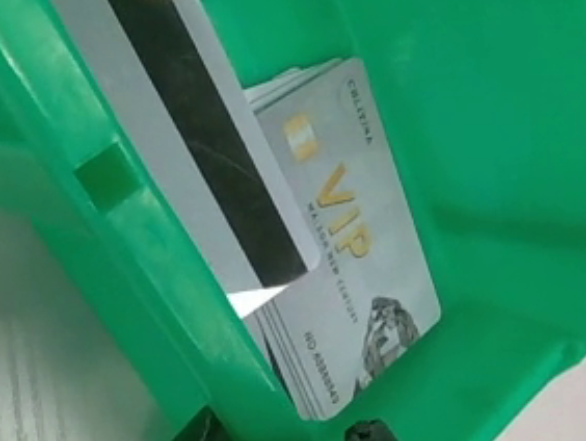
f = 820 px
In this picture, how far from the camera is the point at [289, 236]?
a. 202 millimetres
b. 93 millimetres

a. 202 millimetres

Is the credit cards located at [185, 138] or the VIP card located at [341, 221] the nearer one?
a. the credit cards
b. the VIP card

a. the credit cards

From the camera's point of view, is the point at [17, 65] or the bin located at [497, 96] farther away?
a. the point at [17, 65]
b. the bin located at [497, 96]

b. the bin located at [497, 96]

From the camera, how far is the point at [364, 271]?
a. 129 millimetres
b. 222 millimetres

b. 222 millimetres

Taking 150 millimetres as the threshold, is the point at [406, 3] beyond it from the camera?
a. No
b. Yes

b. Yes

Would the point at [271, 190] be more than 300 millimetres from the camera in this shot?
a. No
b. Yes

a. No

